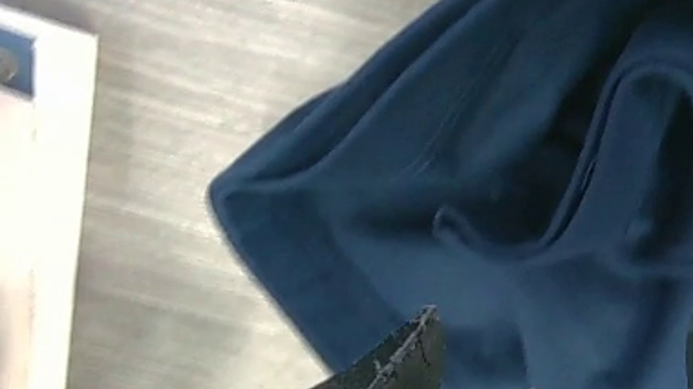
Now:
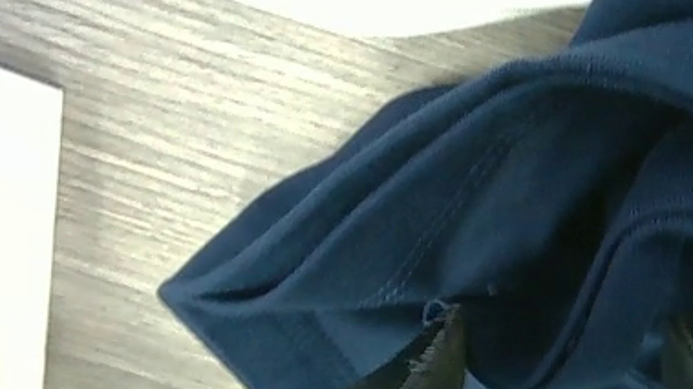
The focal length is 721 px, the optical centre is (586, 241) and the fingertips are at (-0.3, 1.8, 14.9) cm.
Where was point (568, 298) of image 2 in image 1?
[570, 165]
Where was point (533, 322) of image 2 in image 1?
[538, 201]
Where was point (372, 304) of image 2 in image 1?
[401, 181]
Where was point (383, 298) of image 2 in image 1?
[411, 175]
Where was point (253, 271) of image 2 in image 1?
[300, 148]
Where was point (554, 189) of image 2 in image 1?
[557, 71]
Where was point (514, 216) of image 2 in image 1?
[523, 98]
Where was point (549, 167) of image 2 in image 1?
[553, 51]
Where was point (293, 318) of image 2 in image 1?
[316, 233]
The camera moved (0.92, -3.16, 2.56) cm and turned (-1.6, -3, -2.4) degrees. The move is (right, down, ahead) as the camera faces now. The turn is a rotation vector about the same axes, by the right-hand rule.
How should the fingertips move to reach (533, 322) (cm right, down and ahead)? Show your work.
In image 1: (538, 201)
Lens distortion: small
Corrected for the turn = (538, 201) rotated by (1.6, 3, 2.4) degrees = (578, 180)
Shift in y = 180 - 322 = -142 px
Pixels from centre = 180 - 241 = -61 px
Depth = (focal length · move down - pixels from centre · move ahead) / shift = (721 · (-3.16) - (-61) · 2.56) / (-142) = (-2278.36 - (-156.16)) / (-142) = -2122.2 / (-142) = 14.9 cm
Right of the camera = (x - centre x) · depth / focal length = (533 - 586) · 14.9 / 721 = -1.1 cm
Down from the camera = (y - centre y) · depth / focal length = (322 - 241) · 14.9 / 721 = 1.7 cm
Offset = (right, down, depth) - fingertips = (-1.1, 1.7, 14.9) - (-0.3, 1.8, 14.9) = (-0.8, -0.1, 0.0) cm
If I closed now, would that point be between the fingertips? yes
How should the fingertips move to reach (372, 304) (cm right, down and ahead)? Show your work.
In image 1: (401, 181)
Lens distortion: small
Corrected for the turn = (401, 181) rotated by (1.6, 3, 2.4) degrees = (443, 155)
Shift in y = 155 - 304 = -149 px
Pixels from centre = 155 - 241 = -86 px
Depth = (focal length · move down - pixels from centre · move ahead) / shift = (721 · (-3.16) - (-86) · 2.56) / (-149) = (-2278.36 - (-220.16)) / (-149) = -2058.2 / (-149) = 13.8 cm
Right of the camera = (x - centre x) · depth / focal length = (372 - 586) · 13.8 / 721 = -4.1 cm
Down from the camera = (y - centre y) · depth / focal length = (304 - 241) · 13.8 / 721 = 1.2 cm
Offset = (right, down, depth) - fingertips = (-4.1, 1.2, 13.8) - (-0.3, 1.8, 14.9) = (-3.8, -0.6, -1.1) cm
If I closed now, would that point be between the fingertips? maybe
